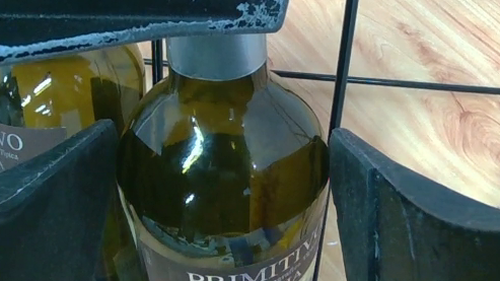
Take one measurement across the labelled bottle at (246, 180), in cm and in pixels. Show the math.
Physical size ≈ 6.7 cm
Edge pixels: (117, 180), (328, 180)
Size in the image = 328 − 117 = 211 px
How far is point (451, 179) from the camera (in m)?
0.31
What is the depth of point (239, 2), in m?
0.10
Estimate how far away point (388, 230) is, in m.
0.09
